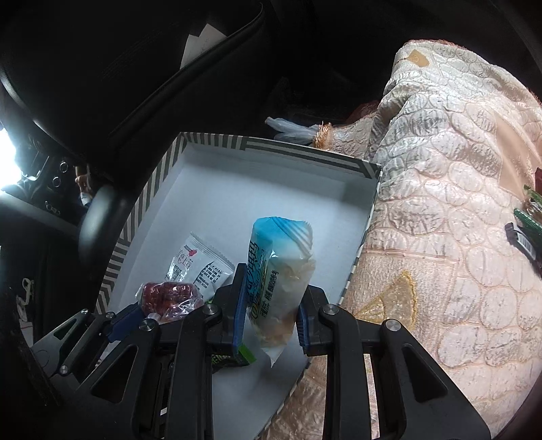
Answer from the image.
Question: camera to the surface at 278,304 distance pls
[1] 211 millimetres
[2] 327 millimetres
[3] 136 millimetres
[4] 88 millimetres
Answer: [4] 88 millimetres

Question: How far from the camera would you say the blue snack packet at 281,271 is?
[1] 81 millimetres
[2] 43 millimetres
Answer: [1] 81 millimetres

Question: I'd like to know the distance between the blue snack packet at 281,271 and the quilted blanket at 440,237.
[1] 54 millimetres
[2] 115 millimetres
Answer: [2] 115 millimetres

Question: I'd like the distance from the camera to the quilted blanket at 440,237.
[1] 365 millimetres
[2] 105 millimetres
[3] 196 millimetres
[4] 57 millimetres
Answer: [2] 105 millimetres

